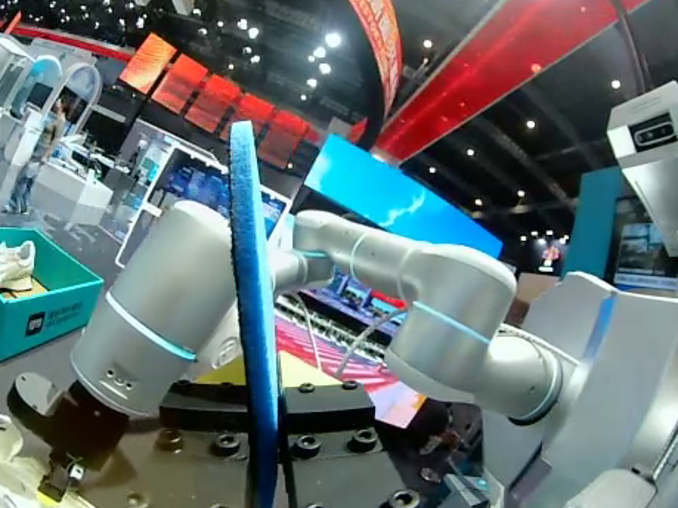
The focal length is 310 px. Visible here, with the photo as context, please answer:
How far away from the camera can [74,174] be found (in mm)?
3411

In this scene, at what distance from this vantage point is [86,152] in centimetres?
377.4

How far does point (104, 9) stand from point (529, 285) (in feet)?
36.52

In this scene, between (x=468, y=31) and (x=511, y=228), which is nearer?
(x=468, y=31)

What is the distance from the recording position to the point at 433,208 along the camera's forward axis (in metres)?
2.47

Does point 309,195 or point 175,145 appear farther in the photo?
point 175,145

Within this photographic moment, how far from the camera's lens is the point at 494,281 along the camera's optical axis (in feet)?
1.07

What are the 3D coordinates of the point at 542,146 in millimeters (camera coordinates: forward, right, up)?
(4751, 3965, 1896)

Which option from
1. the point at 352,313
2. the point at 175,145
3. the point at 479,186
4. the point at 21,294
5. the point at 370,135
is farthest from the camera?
the point at 479,186

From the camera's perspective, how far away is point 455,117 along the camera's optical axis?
14.058 ft

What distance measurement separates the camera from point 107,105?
4.62m

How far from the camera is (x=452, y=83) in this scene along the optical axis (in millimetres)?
3815

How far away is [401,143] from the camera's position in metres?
5.67

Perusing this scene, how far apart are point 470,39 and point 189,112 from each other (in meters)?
5.37

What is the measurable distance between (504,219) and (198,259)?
8.16m

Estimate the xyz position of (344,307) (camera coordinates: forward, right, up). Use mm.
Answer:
(2480, 53, -428)

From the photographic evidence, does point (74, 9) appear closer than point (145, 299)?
No

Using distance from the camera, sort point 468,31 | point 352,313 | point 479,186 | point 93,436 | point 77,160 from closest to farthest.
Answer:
point 93,436, point 352,313, point 468,31, point 77,160, point 479,186

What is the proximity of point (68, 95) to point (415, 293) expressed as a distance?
19.827 feet

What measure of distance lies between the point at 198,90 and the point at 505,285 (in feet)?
22.61

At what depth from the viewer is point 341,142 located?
7.713ft

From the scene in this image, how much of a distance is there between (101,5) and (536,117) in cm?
915.6

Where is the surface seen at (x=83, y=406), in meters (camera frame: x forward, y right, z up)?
(0.174, -0.206, -0.136)
